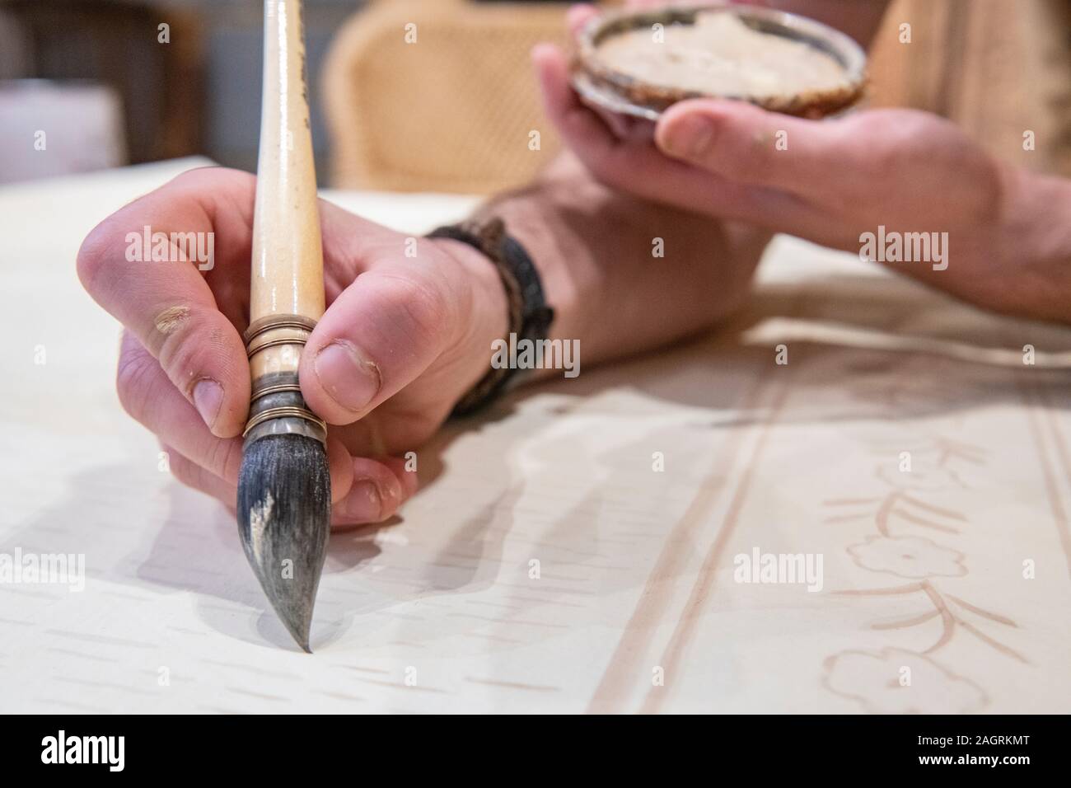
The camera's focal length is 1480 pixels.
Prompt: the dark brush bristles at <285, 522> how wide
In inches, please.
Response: 0.8 inches

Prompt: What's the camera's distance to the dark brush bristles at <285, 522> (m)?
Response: 0.305 meters

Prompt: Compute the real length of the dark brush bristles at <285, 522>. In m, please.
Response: 0.044 meters

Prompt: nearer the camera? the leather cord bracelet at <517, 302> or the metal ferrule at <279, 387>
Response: the metal ferrule

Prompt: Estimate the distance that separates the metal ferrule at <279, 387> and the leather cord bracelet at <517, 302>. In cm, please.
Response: 12.4 centimeters

